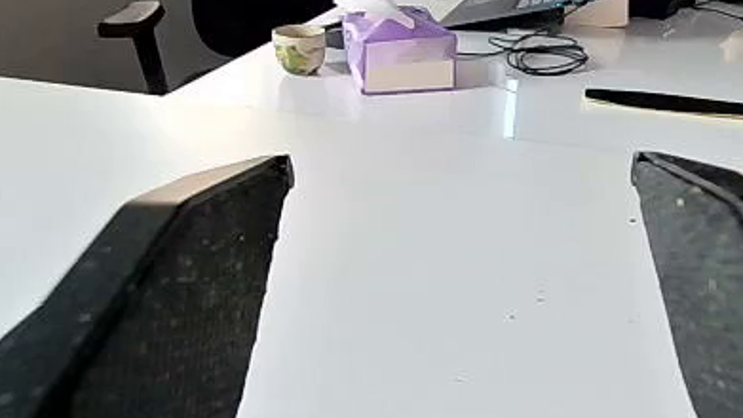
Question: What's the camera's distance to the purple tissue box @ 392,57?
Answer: I'd estimate 0.551 meters.

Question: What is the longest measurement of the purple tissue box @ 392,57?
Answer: Roughly 0.107 meters.

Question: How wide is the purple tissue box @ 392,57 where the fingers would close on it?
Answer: roughly 0.066 meters

